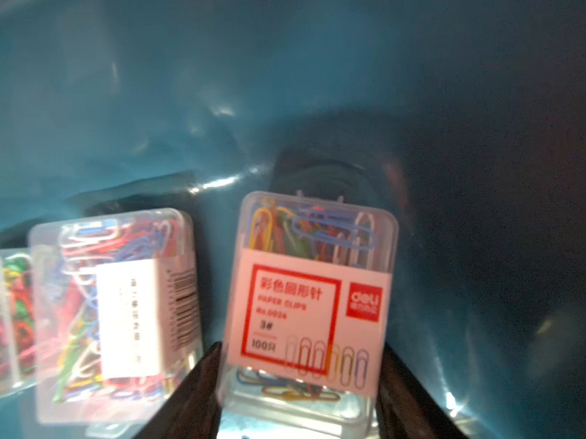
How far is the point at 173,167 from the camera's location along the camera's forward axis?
0.323 ft

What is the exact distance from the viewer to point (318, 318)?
0.072 m

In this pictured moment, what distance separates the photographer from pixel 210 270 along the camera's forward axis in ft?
0.355

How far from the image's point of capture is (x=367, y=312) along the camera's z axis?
0.234 ft

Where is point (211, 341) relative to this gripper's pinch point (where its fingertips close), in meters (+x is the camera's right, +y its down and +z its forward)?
(-0.040, 0.002, 0.015)

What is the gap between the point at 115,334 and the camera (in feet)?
0.296

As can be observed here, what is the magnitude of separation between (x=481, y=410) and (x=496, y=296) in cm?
4.2

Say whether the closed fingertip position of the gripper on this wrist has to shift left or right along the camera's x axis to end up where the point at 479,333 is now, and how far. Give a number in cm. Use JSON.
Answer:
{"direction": "right", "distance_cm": 6.9}

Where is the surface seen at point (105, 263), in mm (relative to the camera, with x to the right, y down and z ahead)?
(-69, 15, 93)

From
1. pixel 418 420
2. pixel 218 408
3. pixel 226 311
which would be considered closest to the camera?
pixel 418 420

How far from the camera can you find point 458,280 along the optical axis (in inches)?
3.70

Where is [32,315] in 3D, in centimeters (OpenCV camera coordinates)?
(-10.2, 3.5, 10.1)

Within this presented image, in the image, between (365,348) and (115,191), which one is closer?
(365,348)

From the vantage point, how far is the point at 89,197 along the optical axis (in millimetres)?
102

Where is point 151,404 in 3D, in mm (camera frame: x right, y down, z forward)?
(-50, 61, 90)

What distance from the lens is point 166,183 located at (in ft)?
0.329

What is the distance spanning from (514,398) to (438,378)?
0.028 meters

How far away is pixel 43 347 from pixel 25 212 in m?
0.051

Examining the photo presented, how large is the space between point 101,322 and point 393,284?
10.9 centimetres

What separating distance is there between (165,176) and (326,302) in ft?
0.252

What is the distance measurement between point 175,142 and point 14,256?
0.254 ft

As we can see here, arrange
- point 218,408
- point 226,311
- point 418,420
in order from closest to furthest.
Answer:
point 418,420, point 218,408, point 226,311

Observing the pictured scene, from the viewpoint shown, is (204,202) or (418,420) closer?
(418,420)

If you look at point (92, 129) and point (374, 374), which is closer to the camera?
point (374, 374)

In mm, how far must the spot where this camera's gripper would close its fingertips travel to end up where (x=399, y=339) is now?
39

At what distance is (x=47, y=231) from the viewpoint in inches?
3.80
